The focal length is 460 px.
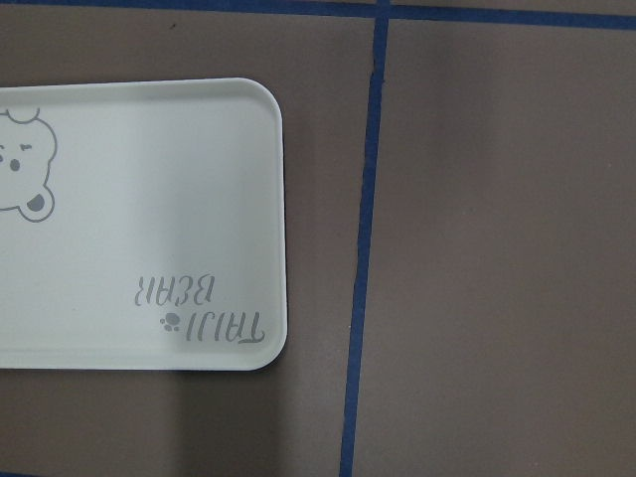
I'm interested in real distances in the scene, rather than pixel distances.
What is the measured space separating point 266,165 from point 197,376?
0.178m

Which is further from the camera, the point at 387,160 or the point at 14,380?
the point at 14,380

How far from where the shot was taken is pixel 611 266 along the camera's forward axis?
0.346 m

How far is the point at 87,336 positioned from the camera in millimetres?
372

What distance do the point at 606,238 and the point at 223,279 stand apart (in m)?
0.294

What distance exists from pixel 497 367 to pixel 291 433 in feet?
0.560

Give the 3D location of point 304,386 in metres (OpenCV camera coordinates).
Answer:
(-0.012, 0.119, 0.366)

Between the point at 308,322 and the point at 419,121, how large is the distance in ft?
0.579

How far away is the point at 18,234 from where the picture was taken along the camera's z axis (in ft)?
1.213

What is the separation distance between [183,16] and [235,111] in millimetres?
83

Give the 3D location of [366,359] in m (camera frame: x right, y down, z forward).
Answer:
(0.037, 0.096, 0.361)

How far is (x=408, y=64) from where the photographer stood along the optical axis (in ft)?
1.128

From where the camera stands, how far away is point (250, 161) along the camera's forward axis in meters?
0.353

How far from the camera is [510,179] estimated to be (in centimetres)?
34.6

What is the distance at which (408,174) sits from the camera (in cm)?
34.9

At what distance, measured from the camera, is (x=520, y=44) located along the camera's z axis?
1.110 feet

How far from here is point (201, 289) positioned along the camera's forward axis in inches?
14.31

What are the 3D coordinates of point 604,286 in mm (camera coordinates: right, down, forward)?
(216, 38, 347)

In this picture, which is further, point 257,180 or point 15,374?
point 15,374

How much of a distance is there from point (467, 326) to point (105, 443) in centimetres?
31.0
